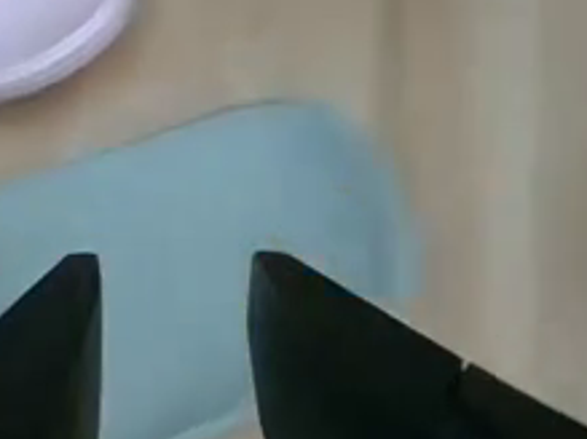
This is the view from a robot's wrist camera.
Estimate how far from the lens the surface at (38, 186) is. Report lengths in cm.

Relative to the camera, the surface at (38, 186) sits at a depth of 24.7 cm.

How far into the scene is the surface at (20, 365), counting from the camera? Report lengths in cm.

In this image, the depth of the surface at (20, 365) is roughly 7.1 cm.

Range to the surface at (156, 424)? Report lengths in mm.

The camera is separated from the surface at (156, 424) by 236 mm.

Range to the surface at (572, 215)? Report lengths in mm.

The distance from the camera to the surface at (572, 215) is 276 mm.

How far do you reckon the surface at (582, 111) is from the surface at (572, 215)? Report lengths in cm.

Going straight from the surface at (582, 111) to the surface at (572, 215) covers 3.2 cm.

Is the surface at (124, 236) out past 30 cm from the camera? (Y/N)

N

